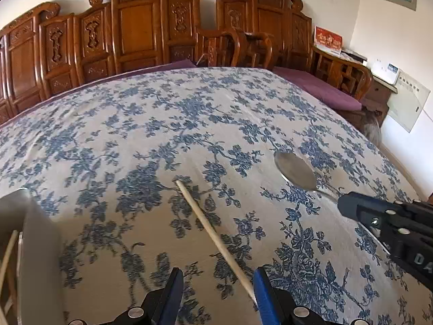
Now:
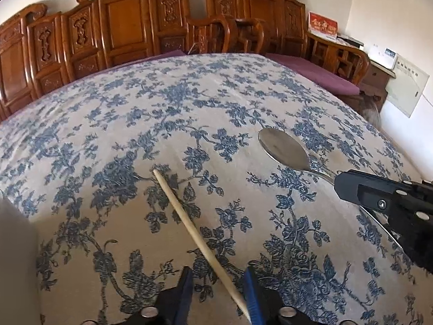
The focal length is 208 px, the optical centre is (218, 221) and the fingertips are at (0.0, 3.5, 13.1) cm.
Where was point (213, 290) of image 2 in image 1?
[233, 289]
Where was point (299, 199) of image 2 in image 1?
[306, 212]
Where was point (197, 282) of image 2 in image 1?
[219, 282]
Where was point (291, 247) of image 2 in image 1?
[298, 253]
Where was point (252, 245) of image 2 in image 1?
[266, 251]
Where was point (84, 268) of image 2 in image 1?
[111, 268]
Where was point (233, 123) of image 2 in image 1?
[246, 140]
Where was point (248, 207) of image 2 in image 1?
[262, 218]
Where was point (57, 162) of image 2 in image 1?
[78, 166]
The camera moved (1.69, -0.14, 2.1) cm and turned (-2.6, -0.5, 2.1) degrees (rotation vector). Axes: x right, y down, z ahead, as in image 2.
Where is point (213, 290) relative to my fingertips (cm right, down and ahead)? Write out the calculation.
Same point in image 1: (233, 289)
Lens distortion: small
Corrected for the turn = (233, 289) rotated by (2.6, 0.5, -2.1) degrees = (237, 278)
Disparity in x = 237 - 213 = 24 px
Pixels from centre = 237 - 218 = 19 px
Depth = (focal length · move right - pixels from centre · move ahead) / disparity = (208 · 1.69 - 19 · 2.1) / 24 = (351.52 - 39.9) / 24 = 311.62 / 24 = 13.0 cm
Right of the camera ≈ -0.4 cm
Down from the camera ≈ 4.5 cm
Offset = (right, down, depth) - fingertips = (-0.4, 4.5, 13.0) - (0.0, 3.5, 13.1) = (-0.4, 1.0, -0.1) cm
Between the fingers? yes
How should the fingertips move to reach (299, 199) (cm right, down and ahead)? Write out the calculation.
Same point in image 1: (306, 212)
Lens distortion: small
Corrected for the turn = (306, 212) rotated by (2.6, 0.5, -2.1) degrees = (308, 199)
Disparity in x = 308 - 299 = 9 px, too small to triangulate
Depth ≈ 17.0 cm
Right of the camera ≈ 7.0 cm
Down from the camera ≈ -1.9 cm
Offset = (right, down, depth) - fingertips = (7.0, -1.9, 17.0) - (0.0, 3.5, 13.1) = (7.0, -5.4, 3.9) cm
Between the fingers? no
